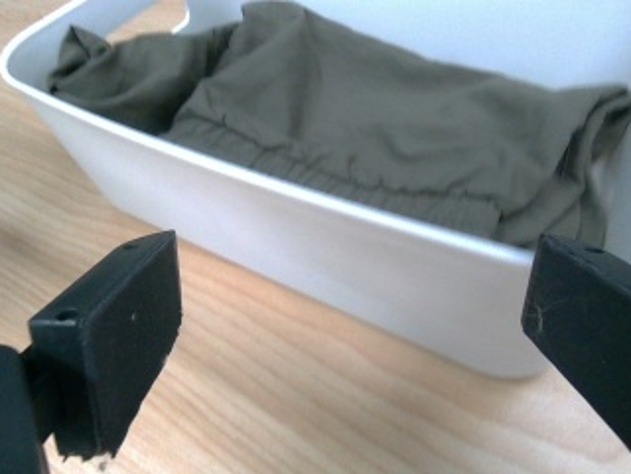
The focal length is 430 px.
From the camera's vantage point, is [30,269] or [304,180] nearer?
[304,180]

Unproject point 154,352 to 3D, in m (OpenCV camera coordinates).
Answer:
(-0.030, 0.022, 0.080)

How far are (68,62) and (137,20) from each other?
0.242m

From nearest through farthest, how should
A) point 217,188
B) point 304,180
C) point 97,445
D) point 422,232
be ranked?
point 97,445, point 422,232, point 217,188, point 304,180

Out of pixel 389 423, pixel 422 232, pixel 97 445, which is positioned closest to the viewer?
pixel 97 445

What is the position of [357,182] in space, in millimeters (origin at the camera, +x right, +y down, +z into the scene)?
(20, -26, 206)

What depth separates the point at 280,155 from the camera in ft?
0.709

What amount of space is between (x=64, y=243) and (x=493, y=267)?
0.764 ft

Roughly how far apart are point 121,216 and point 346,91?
15.9 cm

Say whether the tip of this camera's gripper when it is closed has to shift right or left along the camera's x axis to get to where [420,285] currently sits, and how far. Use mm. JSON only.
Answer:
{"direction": "right", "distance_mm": 29}

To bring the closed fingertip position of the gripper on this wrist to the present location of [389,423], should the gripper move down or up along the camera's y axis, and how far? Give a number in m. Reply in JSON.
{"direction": "down", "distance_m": 0.067}

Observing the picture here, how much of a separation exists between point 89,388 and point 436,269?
0.101 metres

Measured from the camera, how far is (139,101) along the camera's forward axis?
0.213 metres

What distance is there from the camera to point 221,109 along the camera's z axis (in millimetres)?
227

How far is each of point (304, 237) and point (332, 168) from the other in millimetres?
69

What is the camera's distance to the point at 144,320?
0.251 ft

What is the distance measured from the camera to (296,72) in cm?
25.6

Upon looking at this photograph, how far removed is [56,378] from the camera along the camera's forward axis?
6.2 centimetres

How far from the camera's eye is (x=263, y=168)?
211mm

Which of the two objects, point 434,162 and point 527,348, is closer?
point 527,348

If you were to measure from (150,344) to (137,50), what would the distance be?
20.4 centimetres

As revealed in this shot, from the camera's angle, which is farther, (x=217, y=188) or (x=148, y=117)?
(x=148, y=117)

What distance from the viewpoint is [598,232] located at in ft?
0.629

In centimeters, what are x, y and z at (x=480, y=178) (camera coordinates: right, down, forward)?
(6.9, -2.4, 18.1)

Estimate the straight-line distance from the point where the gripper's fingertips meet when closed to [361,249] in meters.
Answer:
0.031

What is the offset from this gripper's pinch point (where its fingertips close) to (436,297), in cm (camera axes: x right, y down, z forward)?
(3.5, 1.2, 3.5)

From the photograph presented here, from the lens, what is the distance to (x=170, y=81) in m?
0.227
